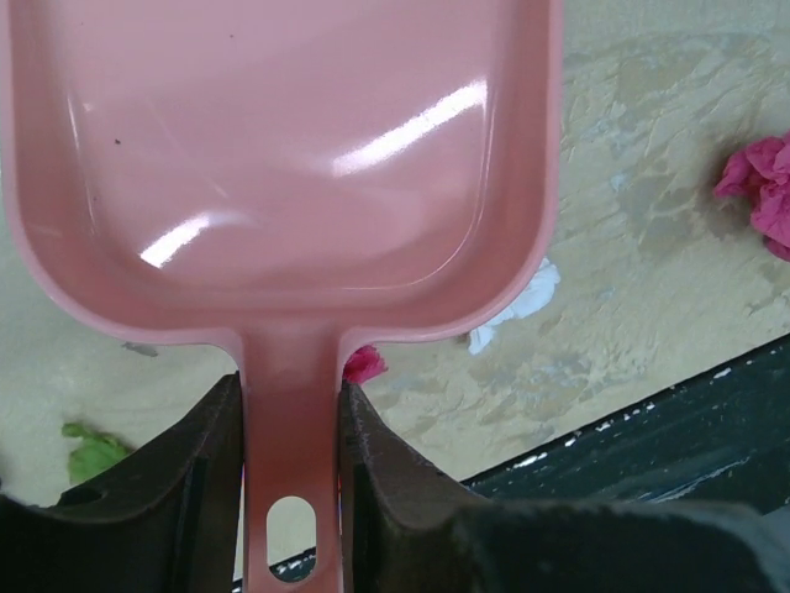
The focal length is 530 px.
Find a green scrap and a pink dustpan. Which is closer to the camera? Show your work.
Green scrap: at (91, 449), depth ≈ 23.3 cm
Pink dustpan: at (283, 148), depth ≈ 15.6 cm
Compare the depths: 15.6 < 23.3
Answer: pink dustpan
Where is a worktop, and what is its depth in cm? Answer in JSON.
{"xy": [653, 73], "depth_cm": 22.1}
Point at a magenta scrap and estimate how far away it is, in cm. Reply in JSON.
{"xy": [785, 192], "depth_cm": 21.8}
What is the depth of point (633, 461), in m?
0.291
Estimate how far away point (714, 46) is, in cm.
22.1
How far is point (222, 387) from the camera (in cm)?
13.2
